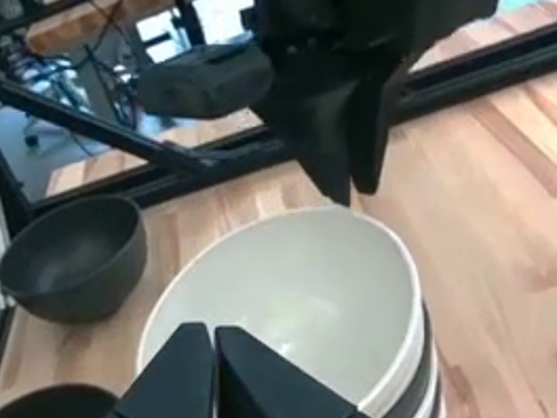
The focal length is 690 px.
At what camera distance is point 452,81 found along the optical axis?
0.80 metres

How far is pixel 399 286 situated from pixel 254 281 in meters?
0.09

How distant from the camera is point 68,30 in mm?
1756

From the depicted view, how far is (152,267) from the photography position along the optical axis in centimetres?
69.1

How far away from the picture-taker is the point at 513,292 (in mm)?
538

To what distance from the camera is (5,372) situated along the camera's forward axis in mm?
611

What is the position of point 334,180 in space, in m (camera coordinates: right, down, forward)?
(0.026, -0.014, 0.349)

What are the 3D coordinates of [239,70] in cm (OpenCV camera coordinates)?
(-1.6, -5.4, 27.1)

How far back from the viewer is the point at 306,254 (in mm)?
399

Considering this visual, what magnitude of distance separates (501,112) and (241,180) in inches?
10.89

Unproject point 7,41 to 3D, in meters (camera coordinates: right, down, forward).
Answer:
(-0.759, -0.472, 1.843)

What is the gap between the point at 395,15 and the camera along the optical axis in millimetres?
293

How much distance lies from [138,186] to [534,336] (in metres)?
0.49

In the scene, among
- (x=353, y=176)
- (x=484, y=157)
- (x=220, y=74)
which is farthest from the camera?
(x=484, y=157)

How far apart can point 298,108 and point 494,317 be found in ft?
0.92

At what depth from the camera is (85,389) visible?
461mm

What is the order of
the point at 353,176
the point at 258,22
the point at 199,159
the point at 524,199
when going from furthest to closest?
1. the point at 199,159
2. the point at 524,199
3. the point at 353,176
4. the point at 258,22

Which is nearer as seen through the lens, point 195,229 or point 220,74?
point 220,74

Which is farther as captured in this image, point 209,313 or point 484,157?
point 484,157

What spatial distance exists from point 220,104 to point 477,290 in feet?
1.13

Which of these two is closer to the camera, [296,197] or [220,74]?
[220,74]

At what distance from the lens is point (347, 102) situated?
13.31 inches

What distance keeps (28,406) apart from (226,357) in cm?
42.9
